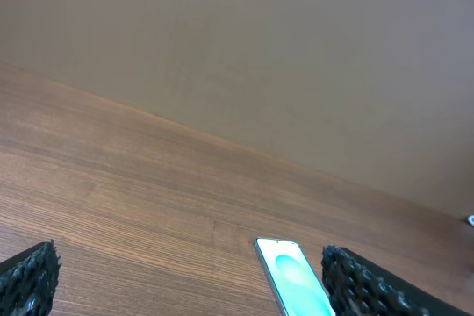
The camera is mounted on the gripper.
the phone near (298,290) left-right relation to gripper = right
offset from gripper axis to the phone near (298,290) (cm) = right 11.7 and down 20.6
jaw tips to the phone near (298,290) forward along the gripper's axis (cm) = 15.5
